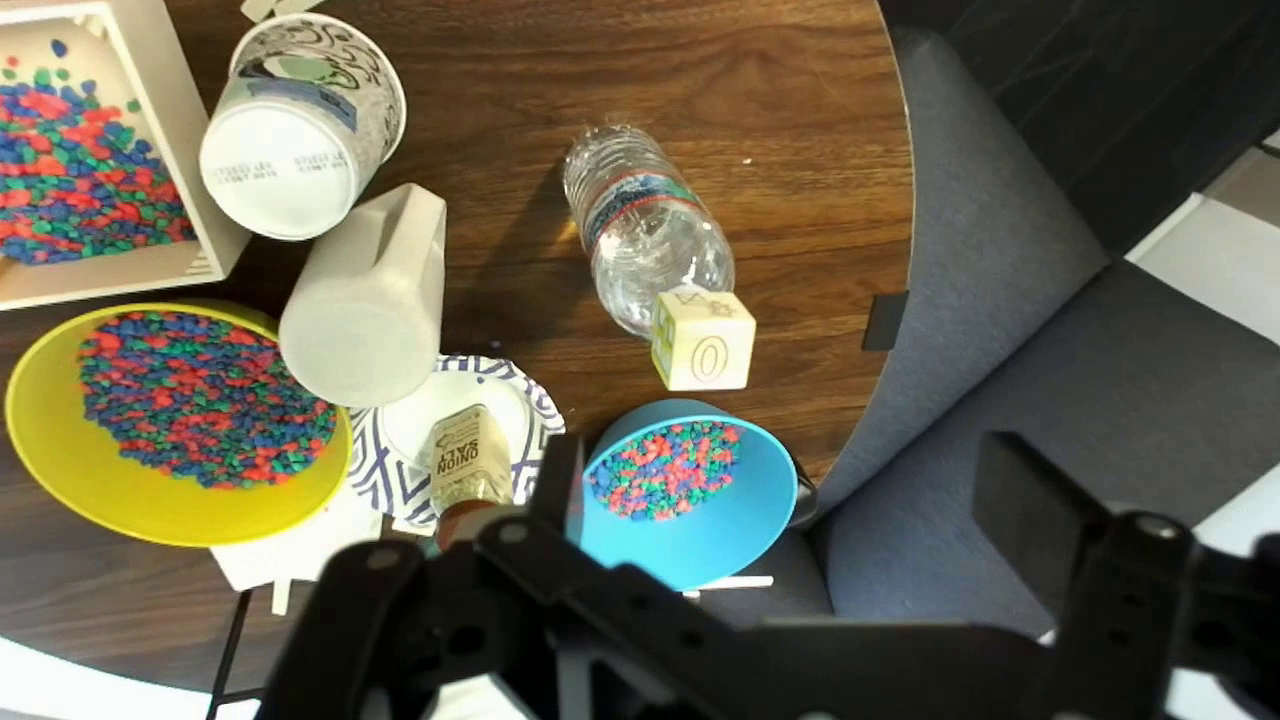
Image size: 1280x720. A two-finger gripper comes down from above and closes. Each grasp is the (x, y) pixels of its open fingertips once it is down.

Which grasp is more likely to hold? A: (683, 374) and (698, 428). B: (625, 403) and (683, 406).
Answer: A

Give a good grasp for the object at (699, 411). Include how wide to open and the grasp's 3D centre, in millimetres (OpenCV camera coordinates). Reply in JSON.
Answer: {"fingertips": [[664, 381], [677, 428]], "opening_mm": 45, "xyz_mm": [19, 31, 550]}

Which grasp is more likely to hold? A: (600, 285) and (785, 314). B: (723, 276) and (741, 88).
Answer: A

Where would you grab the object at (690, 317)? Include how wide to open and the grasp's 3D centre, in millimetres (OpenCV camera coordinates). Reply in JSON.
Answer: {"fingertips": [[625, 320], [756, 313]], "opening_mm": 54, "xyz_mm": [19, -19, 293]}

